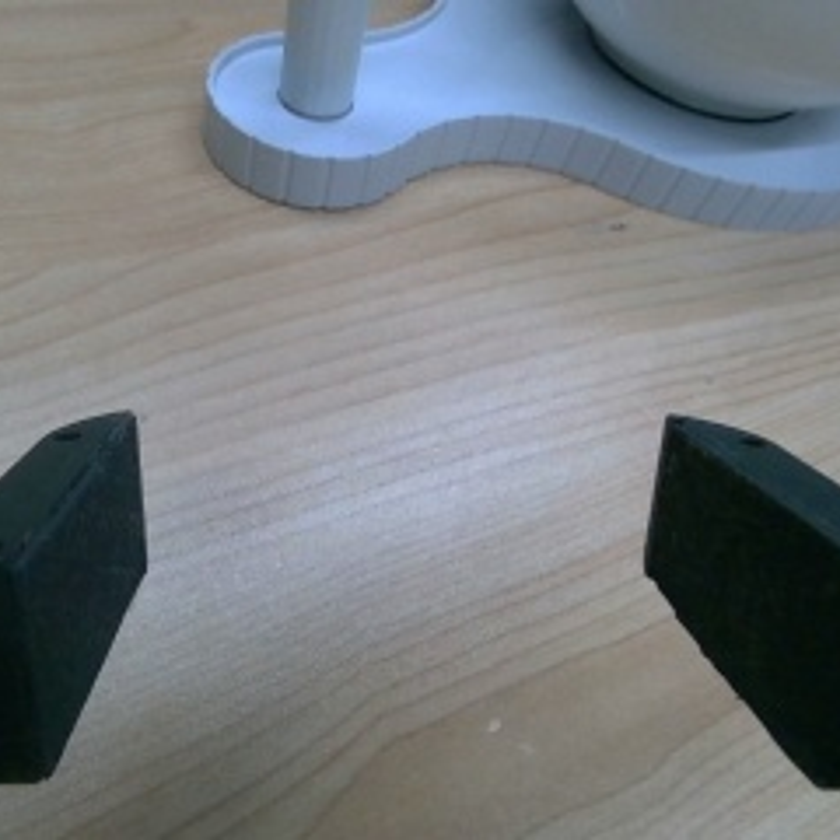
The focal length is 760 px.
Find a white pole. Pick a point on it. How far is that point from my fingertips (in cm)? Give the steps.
Where the fingertips would meet: pixel (390, 471), depth ≈ 11.4 cm
White pole: pixel (316, 96), depth ≈ 19.3 cm
Forward = object depth - fingertip depth = 19.3 - 11.4 = 7.9 cm
Right of the fingertips ≈ -1.2 cm
Down from the fingertips ≈ -9.0 cm
Total distance = √(forward² + right² + down²) = √(7.9² + (-1.2)² + (-9.0)²) = 12.0 cm
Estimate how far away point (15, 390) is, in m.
0.153
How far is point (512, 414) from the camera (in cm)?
17.1
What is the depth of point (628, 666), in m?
0.142
